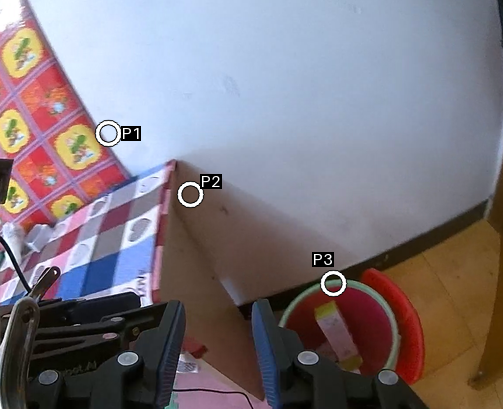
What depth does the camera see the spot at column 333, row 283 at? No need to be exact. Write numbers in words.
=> Fifty-one centimetres
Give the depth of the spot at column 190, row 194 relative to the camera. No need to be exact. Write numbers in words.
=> Sixty-six centimetres
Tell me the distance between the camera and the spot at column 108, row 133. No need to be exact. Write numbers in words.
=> Fifty-three centimetres
